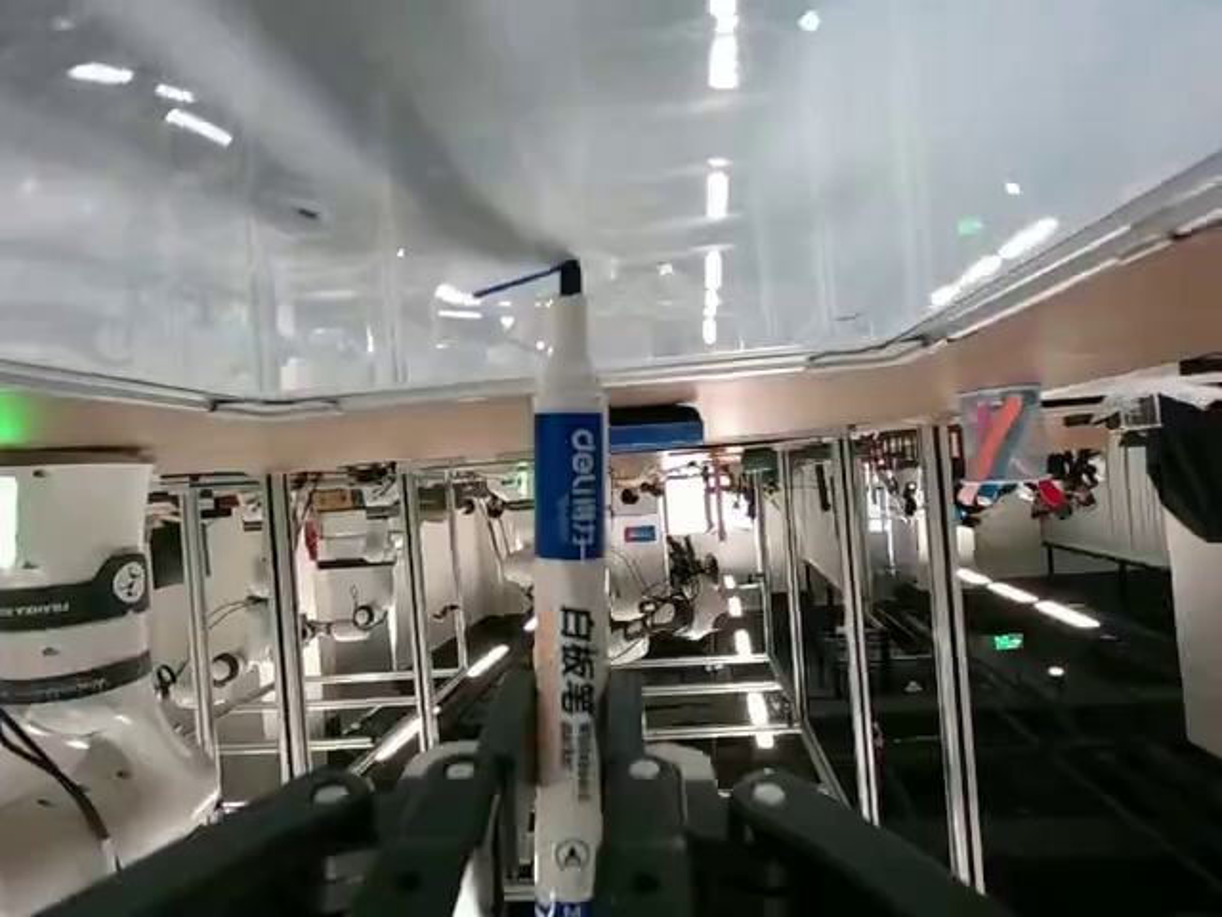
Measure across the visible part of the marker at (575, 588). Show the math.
Real size ≈ 1.3 cm
Edge pixels: (535, 588), (606, 588)
Size in the image = 606 - 535 = 71 px
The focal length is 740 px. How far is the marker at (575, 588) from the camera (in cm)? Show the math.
Distance = focal length × real size / size in the image = 740 × 1.3 / 71 = 13.5 cm
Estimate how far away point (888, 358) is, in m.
0.316
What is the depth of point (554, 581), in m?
0.139
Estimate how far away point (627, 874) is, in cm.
7.9
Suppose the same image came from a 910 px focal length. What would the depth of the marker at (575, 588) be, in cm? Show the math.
Distance = focal length × real size / size in the image = 910 × 1.3 / 71 = 16.7 cm
